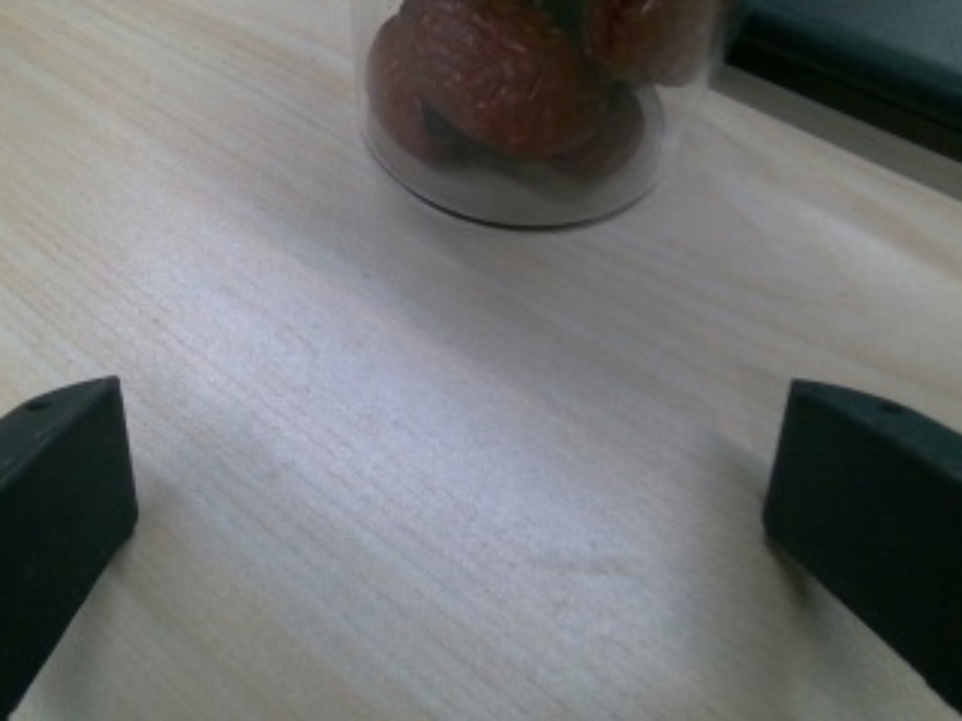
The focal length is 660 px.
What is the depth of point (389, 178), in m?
0.13
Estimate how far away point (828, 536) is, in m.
0.07
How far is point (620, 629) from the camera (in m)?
0.09
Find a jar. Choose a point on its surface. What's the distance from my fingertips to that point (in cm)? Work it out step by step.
Where the fingertips would meet: at (441, 398), depth ≈ 11.2 cm
Jar: at (530, 97), depth ≈ 9.8 cm
Forward = object depth − fingertip depth = 9.8 − 11.2 = -1.4 cm
Right of the fingertips ≈ 1.2 cm
Down from the fingertips ≈ -4.6 cm
Distance = √(forward² + right² + down²) = √((-1.4)² + 1.2² + (-4.6)²) = 5.0 cm
